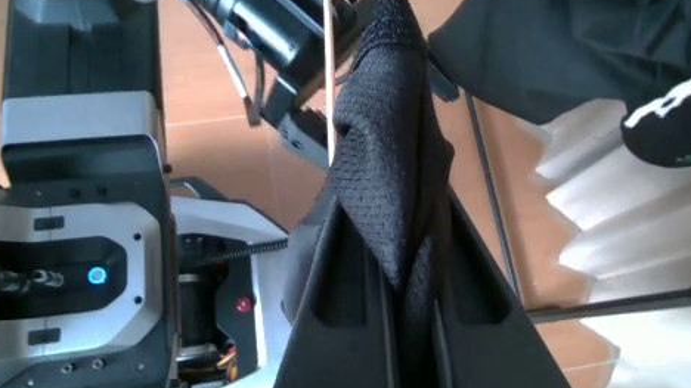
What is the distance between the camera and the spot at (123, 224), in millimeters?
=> 463 millimeters
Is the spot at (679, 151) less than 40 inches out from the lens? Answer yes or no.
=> Yes
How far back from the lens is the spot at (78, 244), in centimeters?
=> 45.7 centimeters
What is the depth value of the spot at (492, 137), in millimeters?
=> 1398 millimeters
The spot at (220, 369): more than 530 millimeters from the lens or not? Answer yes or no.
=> Yes
